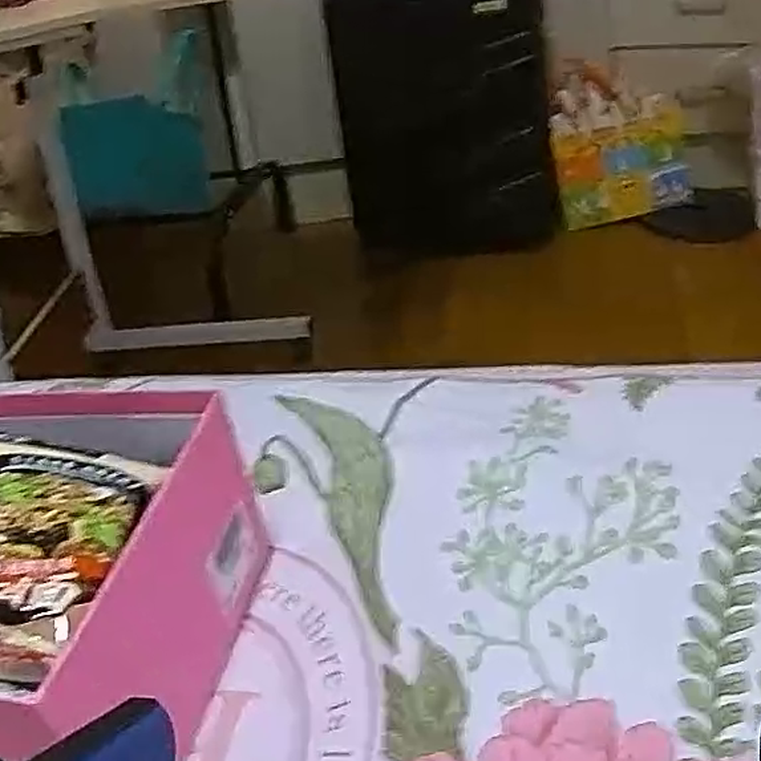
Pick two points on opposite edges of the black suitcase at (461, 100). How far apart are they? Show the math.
Actual size ~ 34.4 cm
Endpoints: (338, 109), (548, 94)
Size in pixels = sqrt((548 - 338)**2 + (109 - 94)**2) = 211 px
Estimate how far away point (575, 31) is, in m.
1.651
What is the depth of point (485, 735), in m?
0.412
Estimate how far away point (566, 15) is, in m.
1.634
